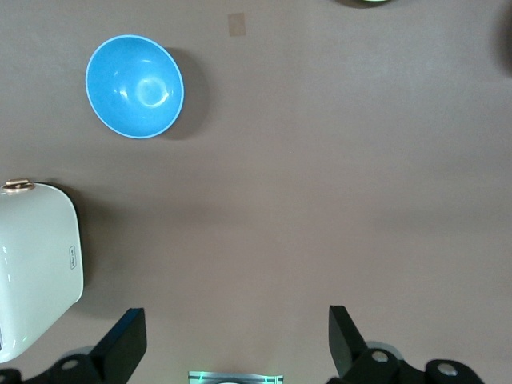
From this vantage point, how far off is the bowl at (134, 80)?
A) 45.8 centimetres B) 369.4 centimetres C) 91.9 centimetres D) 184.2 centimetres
A) 45.8 centimetres
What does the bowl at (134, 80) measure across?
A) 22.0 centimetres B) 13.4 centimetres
B) 13.4 centimetres
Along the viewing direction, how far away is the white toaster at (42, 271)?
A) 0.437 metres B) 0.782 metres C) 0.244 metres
A) 0.437 metres
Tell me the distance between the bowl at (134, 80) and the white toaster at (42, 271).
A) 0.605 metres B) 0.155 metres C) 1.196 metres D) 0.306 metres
D) 0.306 metres
